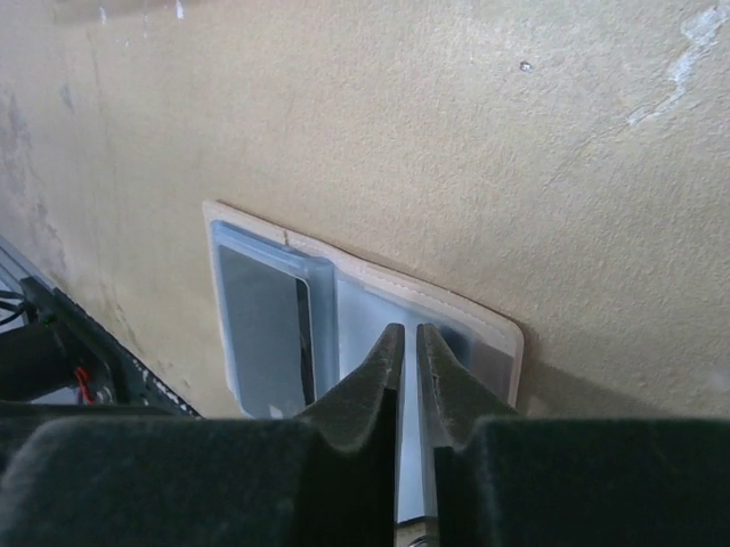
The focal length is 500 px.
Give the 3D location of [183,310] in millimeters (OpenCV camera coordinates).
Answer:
(-102, 21, 293)

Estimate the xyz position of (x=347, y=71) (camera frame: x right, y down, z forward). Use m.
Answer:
(-0.005, -0.061, 0.150)

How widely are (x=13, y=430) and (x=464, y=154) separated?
14.7 centimetres

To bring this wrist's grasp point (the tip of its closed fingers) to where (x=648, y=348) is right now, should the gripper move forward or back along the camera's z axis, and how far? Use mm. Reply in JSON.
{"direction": "back", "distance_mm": 40}

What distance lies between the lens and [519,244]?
0.126m

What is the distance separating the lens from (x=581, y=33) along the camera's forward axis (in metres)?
0.101

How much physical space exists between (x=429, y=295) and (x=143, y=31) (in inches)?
7.03

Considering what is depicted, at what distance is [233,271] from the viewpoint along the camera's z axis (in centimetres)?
20.7

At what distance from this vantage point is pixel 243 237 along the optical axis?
200mm

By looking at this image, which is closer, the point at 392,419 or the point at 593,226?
the point at 392,419

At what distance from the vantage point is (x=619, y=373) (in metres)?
0.116

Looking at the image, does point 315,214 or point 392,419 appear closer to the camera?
point 392,419

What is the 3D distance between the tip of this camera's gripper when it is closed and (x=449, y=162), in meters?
0.051

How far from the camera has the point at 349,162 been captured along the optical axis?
16.1 cm

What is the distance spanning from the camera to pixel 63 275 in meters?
0.449

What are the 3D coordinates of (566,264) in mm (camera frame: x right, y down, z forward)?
(50, -2, 118)

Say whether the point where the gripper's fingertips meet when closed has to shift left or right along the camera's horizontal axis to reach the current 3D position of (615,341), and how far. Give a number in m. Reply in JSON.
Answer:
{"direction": "right", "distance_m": 0.047}

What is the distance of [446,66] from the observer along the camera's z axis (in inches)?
4.96

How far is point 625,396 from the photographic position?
0.383 feet

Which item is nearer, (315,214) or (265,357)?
(315,214)

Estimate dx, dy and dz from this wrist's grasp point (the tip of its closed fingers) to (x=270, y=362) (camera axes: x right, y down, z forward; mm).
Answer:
(-52, 19, 59)

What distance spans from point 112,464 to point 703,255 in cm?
10.8

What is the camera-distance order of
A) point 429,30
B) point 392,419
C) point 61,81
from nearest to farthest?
point 392,419
point 429,30
point 61,81

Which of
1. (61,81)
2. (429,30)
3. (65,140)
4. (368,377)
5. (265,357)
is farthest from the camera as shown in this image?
(65,140)

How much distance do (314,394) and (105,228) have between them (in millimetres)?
219

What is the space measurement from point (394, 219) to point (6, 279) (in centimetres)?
60.8
